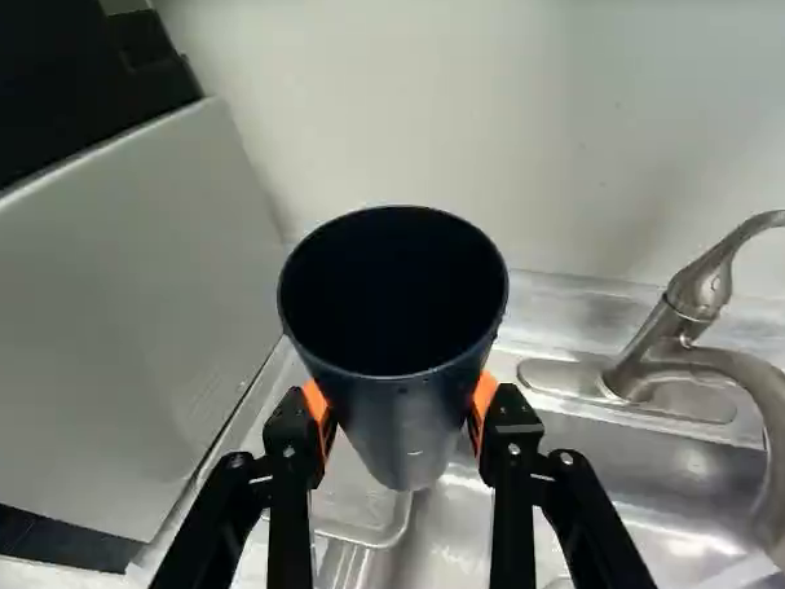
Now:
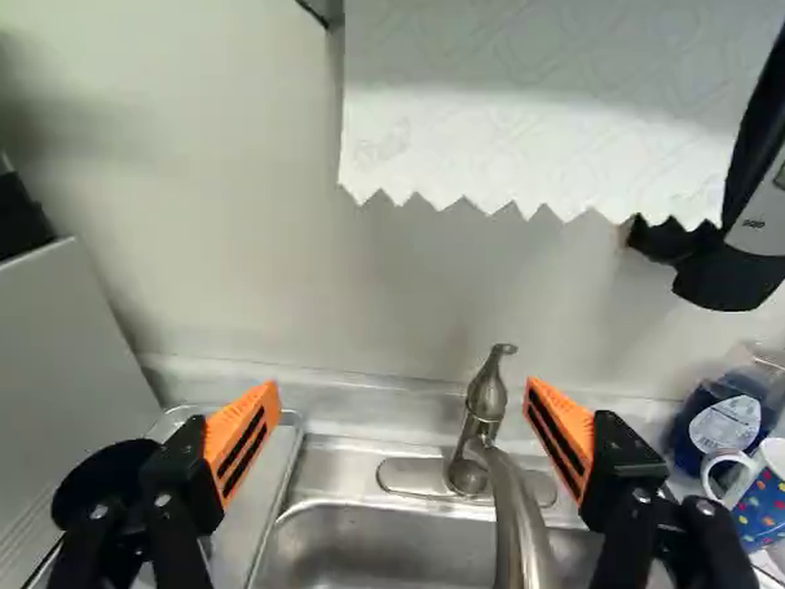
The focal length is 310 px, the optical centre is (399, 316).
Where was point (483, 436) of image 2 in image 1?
[681, 338]
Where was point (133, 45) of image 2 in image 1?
out of view
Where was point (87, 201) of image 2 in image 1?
[215, 59]
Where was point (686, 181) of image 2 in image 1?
out of view
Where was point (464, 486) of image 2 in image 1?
[627, 392]
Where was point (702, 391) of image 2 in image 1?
out of view
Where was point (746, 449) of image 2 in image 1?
out of view
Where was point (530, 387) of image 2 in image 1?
moved
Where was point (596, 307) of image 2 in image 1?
out of view
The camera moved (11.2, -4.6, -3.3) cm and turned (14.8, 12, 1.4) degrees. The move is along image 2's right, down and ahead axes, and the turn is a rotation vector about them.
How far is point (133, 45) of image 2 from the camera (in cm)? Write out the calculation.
In image 1: out of view, so can't triangulate
Depth ≈ 29.6 cm
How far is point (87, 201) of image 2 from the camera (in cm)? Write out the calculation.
In image 1: (215, 59)
Lens distortion: too large to triangulate
Depth ≈ 38.5 cm
